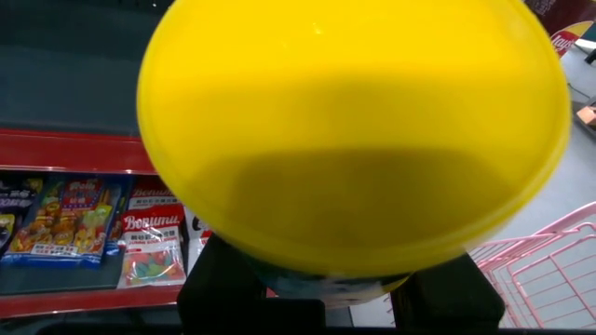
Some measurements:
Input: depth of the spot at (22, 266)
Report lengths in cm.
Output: 57.9
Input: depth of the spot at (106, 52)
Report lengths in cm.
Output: 40.2
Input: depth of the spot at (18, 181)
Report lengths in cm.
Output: 67.3
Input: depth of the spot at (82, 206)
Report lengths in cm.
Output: 65.2
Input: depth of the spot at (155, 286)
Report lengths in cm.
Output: 61.0
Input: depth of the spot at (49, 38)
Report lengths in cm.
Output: 39.6
